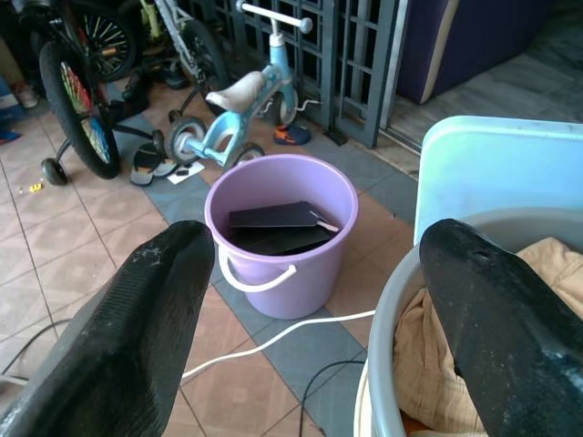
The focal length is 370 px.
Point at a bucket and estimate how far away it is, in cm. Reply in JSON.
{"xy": [286, 287], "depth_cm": 75.2}
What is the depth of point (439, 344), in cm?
28.0
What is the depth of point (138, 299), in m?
0.06
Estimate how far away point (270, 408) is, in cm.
77.2
